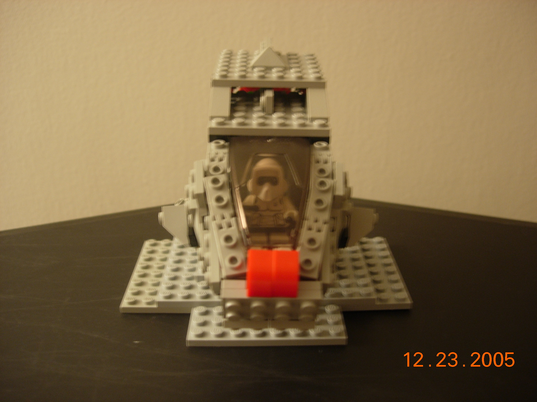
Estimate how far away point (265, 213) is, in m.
0.212
